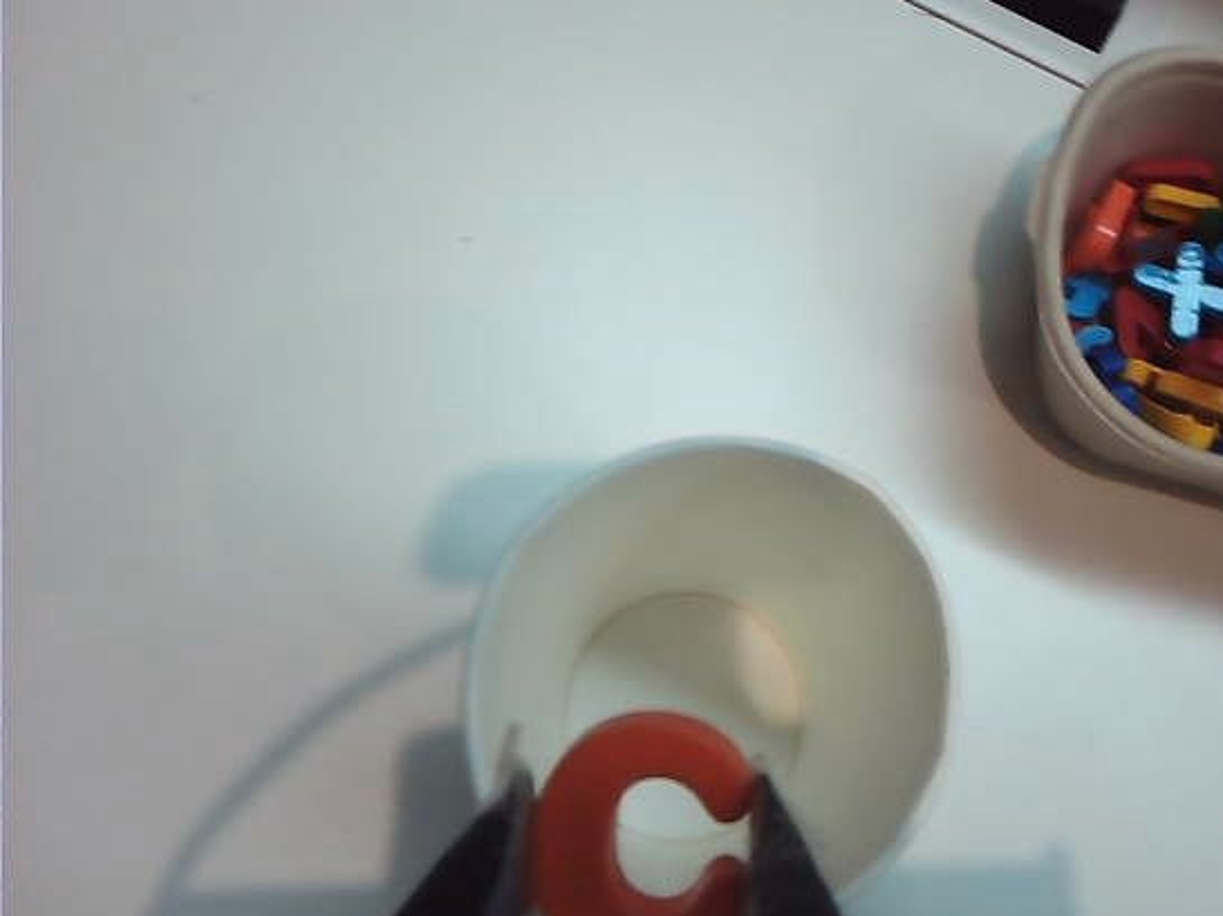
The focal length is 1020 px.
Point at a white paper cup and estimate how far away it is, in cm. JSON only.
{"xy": [733, 585], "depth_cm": 22.4}
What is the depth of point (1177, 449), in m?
0.21
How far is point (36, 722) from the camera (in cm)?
21.4
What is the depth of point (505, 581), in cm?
15.2
